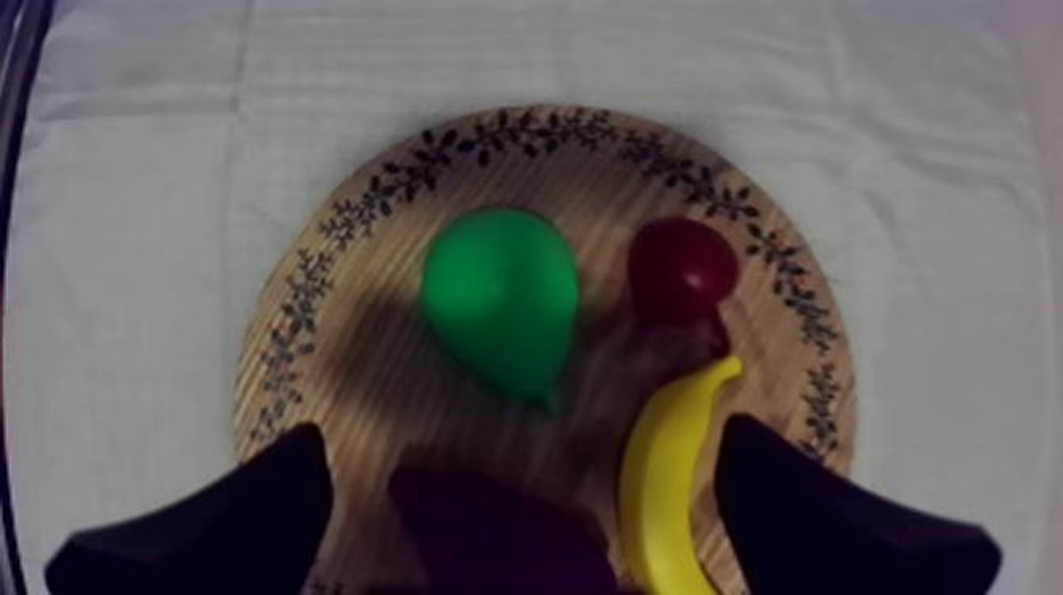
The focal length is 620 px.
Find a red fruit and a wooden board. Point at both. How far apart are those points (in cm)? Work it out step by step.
Red fruit: pixel (680, 258), depth ≈ 24.9 cm
Wooden board: pixel (348, 369), depth ≈ 26.1 cm
Offset in the image plane ≈ 15.0 cm
Depth offset = 26.1 - 24.9 = 1.2 cm
Total distance = sqrt(offset in the image plane^2 + depth offset^2) = sqrt(15.0^2 + 1.2^2) = 15.0 cm
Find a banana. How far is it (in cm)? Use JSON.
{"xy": [666, 439], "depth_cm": 25.3}
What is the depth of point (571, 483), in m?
0.273
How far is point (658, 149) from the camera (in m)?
0.284
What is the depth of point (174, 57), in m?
0.260
